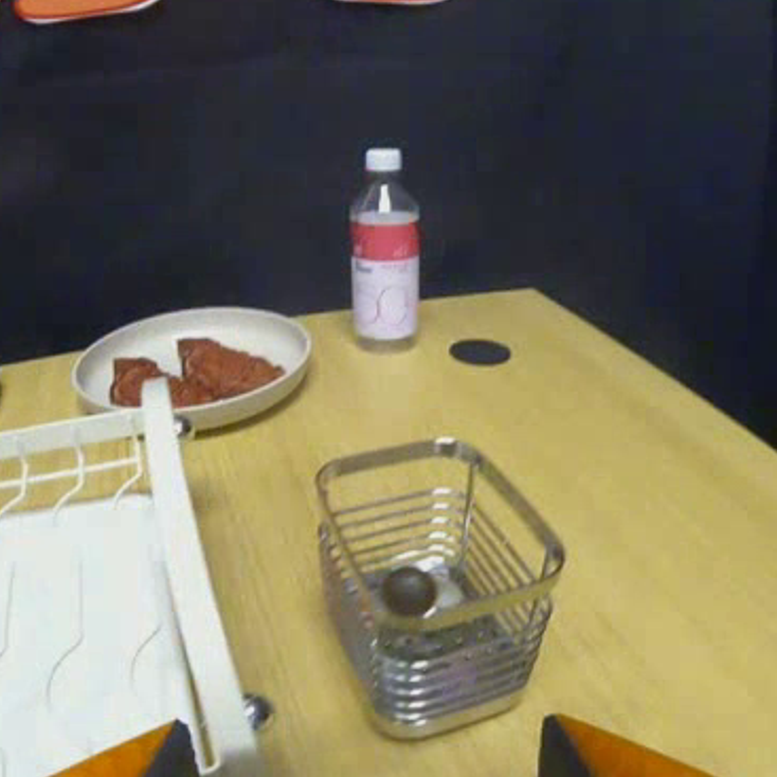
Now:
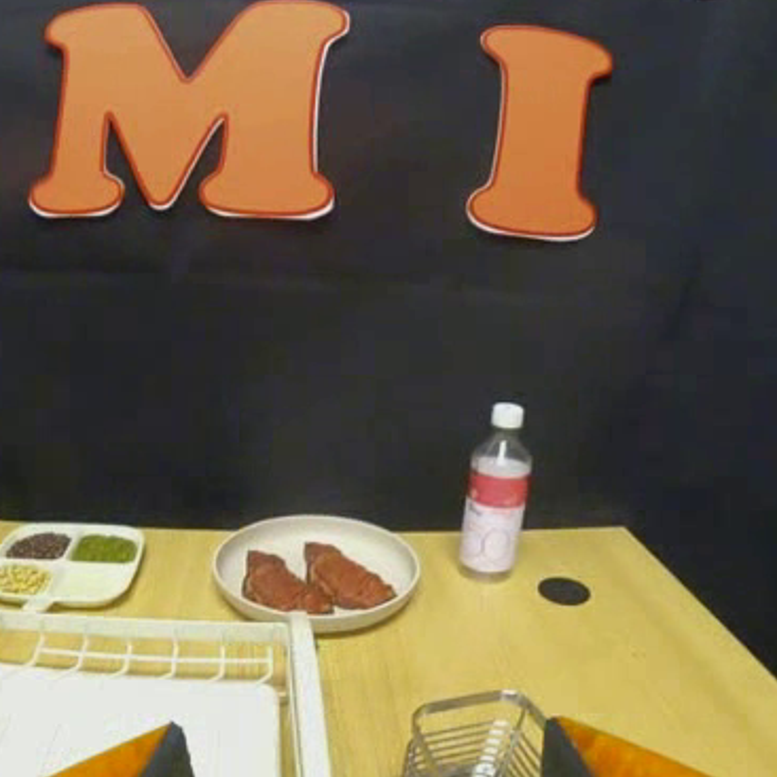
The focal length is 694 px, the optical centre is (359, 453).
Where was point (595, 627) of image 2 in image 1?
[523, 385]
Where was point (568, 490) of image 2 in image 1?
[466, 256]
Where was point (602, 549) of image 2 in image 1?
[514, 310]
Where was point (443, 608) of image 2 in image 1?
[344, 384]
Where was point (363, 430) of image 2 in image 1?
[223, 224]
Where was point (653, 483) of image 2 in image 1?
[559, 240]
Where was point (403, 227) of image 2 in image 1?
[243, 9]
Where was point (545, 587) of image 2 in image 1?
[457, 350]
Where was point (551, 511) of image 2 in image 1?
[450, 279]
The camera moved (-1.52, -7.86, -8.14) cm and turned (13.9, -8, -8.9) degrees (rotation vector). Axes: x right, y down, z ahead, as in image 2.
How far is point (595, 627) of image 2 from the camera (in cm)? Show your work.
In image 1: (523, 385)
Lens distortion: too large to triangulate
Depth ≈ 58.6 cm
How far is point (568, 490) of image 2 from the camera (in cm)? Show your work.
In image 1: (466, 256)
Lens distortion: too large to triangulate
Depth ≈ 83.7 cm
